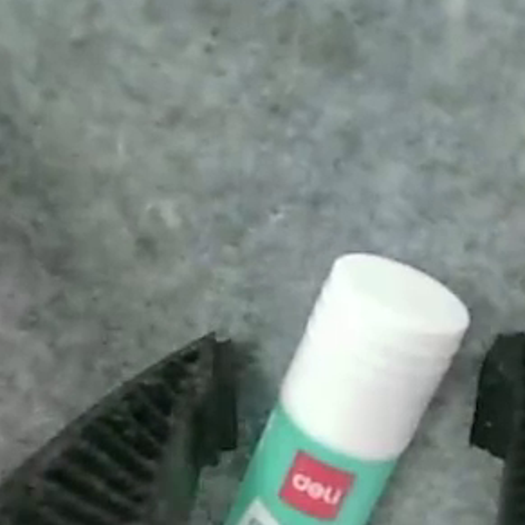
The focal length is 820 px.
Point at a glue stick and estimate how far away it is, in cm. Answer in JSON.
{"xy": [385, 327], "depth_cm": 10.8}
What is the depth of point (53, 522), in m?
0.091
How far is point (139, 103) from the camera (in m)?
0.111
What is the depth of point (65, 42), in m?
0.109
